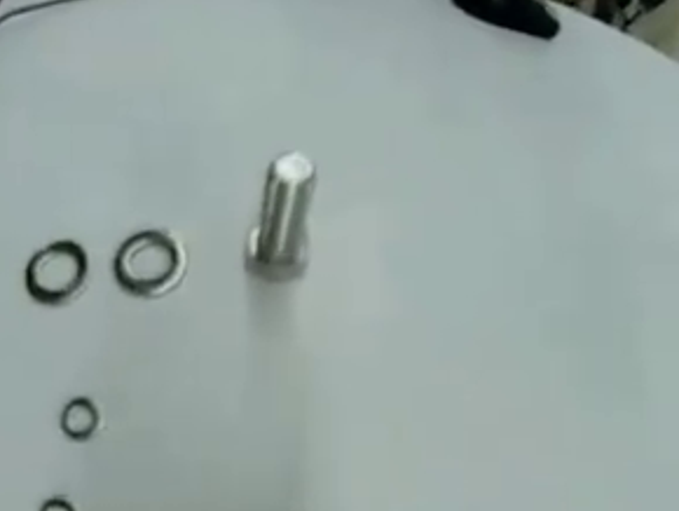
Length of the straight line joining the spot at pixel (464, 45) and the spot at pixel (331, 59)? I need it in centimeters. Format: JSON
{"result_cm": 12.9}
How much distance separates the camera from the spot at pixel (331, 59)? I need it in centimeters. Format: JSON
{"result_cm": 33.6}
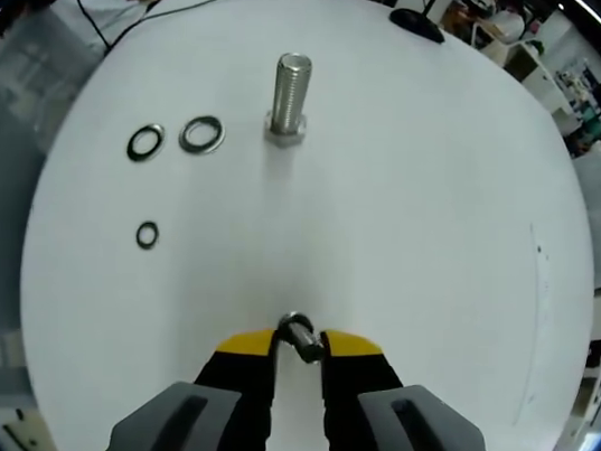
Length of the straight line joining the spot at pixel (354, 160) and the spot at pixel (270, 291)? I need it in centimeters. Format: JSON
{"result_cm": 10.9}
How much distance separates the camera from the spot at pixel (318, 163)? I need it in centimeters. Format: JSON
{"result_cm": 16.2}
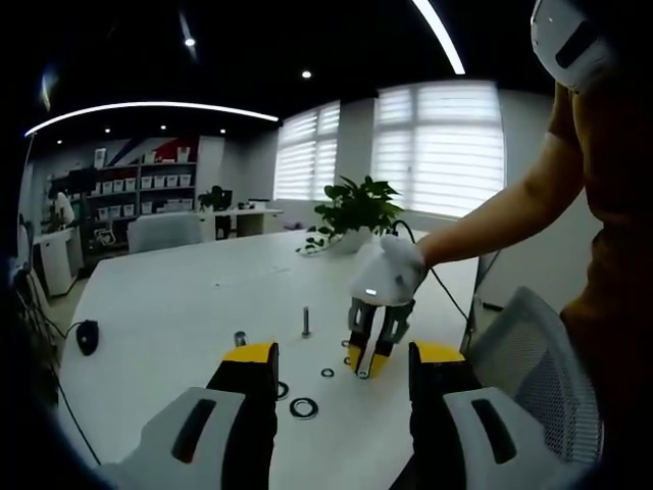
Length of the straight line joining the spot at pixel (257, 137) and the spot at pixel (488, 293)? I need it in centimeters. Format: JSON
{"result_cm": 551.9}
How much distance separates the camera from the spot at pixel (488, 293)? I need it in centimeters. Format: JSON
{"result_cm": 183.8}
